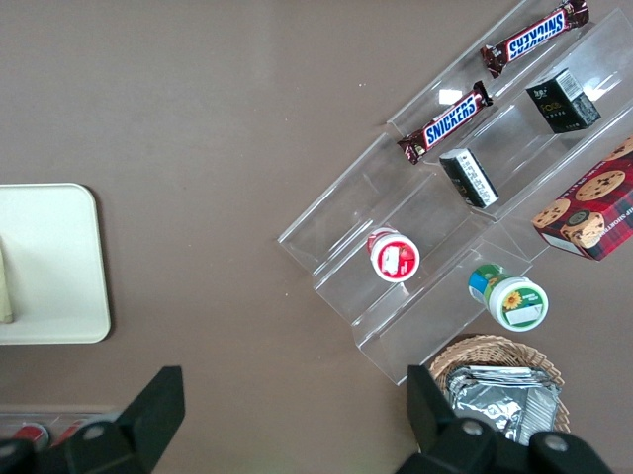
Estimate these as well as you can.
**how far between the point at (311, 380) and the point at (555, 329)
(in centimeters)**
Looks like 40.3 cm.

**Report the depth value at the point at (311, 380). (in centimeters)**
About 65.1 cm.

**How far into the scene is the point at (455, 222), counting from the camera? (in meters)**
0.605 m from the camera.

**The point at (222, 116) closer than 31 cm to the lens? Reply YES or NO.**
NO

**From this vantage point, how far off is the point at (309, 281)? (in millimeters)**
Estimated at 624 mm.

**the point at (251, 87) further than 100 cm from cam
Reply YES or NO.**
NO

